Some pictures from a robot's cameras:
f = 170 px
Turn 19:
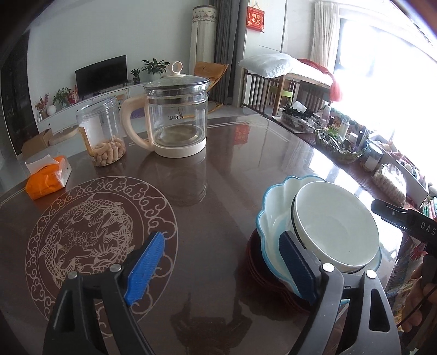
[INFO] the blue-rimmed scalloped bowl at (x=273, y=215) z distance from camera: 170 mm
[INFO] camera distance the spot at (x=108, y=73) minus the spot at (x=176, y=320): 1515 mm
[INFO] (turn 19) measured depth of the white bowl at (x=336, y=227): 154 mm
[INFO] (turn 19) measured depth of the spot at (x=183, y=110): 328 mm
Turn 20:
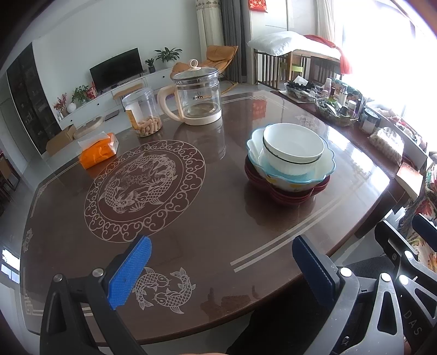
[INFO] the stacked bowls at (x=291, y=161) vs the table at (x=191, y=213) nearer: the stacked bowls
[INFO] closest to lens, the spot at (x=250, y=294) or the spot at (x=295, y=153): the spot at (x=250, y=294)
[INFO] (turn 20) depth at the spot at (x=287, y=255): 255 mm
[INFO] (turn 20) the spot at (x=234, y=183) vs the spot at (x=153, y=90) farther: the spot at (x=153, y=90)
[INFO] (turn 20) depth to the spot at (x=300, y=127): 296 mm
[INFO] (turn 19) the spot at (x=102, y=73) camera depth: 1606 mm
